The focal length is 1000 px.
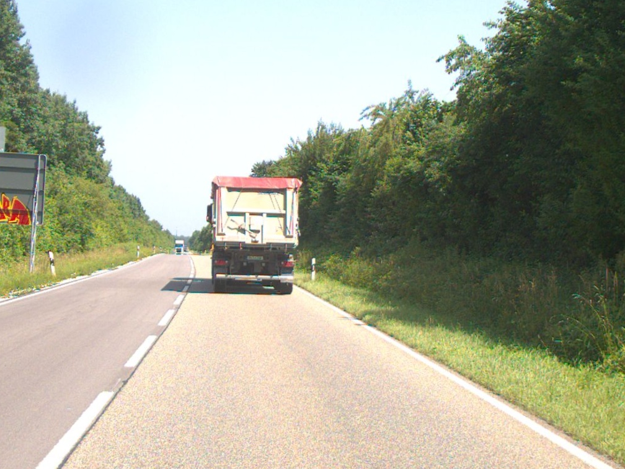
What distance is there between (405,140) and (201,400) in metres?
32.8

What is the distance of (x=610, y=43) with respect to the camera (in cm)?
1761

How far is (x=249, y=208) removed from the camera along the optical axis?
29.2 metres

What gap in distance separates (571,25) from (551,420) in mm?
10928

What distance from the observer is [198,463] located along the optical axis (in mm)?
6985

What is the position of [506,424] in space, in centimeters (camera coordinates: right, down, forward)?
(168, 158, 881)

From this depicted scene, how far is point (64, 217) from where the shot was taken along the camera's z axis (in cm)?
6991

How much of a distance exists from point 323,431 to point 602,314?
24.4ft

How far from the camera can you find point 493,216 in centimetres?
2998

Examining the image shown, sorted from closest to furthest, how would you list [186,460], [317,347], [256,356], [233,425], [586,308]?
[186,460] < [233,425] < [256,356] < [317,347] < [586,308]

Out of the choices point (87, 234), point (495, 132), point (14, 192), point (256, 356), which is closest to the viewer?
point (256, 356)

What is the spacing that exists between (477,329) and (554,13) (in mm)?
5976

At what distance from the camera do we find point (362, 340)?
1616cm

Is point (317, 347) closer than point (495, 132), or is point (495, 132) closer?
point (317, 347)

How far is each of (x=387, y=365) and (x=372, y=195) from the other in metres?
34.2

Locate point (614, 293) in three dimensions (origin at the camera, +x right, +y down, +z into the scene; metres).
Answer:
(4.89, 0.91, 16.51)

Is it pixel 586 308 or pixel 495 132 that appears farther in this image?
pixel 495 132

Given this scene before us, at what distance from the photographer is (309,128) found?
3010 inches

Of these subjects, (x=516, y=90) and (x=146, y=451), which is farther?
(x=516, y=90)

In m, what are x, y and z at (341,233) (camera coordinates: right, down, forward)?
(1.63, -0.06, 56.12)

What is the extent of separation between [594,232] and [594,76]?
395cm

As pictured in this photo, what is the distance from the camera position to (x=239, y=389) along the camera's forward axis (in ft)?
34.6

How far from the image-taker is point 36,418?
848 cm
